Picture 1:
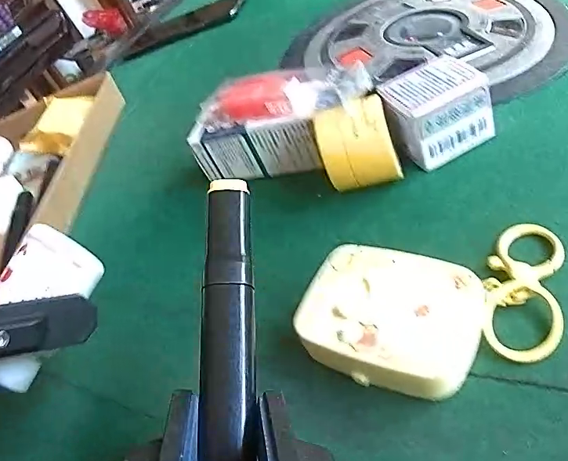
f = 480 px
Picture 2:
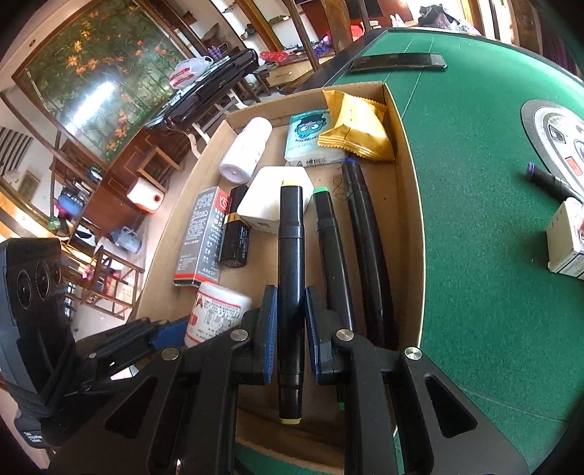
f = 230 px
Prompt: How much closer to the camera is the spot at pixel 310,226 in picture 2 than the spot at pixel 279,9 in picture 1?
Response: 30.6 cm

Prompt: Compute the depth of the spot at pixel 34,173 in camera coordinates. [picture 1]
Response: 39.0 cm

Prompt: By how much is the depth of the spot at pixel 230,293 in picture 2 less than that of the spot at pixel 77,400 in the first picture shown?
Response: 8.5 cm

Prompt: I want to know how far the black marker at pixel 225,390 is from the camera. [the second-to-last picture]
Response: 11.2 cm

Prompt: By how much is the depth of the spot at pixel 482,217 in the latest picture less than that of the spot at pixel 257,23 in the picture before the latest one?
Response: 35.2 cm

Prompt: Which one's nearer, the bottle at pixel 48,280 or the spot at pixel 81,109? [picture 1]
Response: the bottle at pixel 48,280

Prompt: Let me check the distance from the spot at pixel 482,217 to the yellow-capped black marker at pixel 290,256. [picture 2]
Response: 13.6 cm

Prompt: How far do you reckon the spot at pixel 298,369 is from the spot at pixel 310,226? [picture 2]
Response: 9.8 cm

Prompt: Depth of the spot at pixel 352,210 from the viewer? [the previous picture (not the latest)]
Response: 22.9 cm

